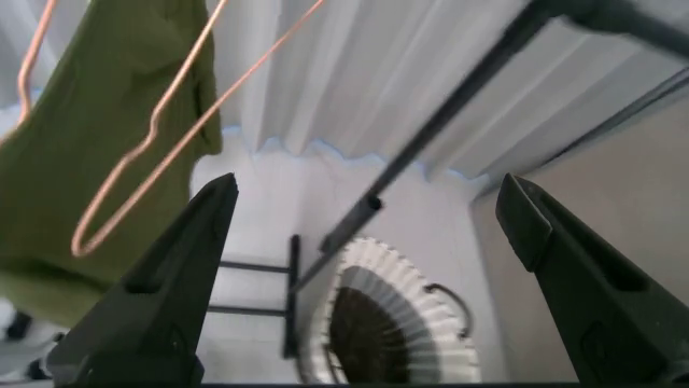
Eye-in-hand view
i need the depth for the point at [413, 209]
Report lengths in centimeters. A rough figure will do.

Roughly 149 cm.

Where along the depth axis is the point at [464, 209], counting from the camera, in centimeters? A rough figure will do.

Roughly 159 cm.

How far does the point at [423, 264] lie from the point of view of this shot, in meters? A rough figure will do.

Roughly 1.40 m.

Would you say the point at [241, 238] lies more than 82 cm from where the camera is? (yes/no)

Yes.

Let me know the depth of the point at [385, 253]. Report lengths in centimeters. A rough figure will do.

Roughly 88 cm.

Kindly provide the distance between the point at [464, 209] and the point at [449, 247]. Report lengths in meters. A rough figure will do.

Roughly 0.22 m.

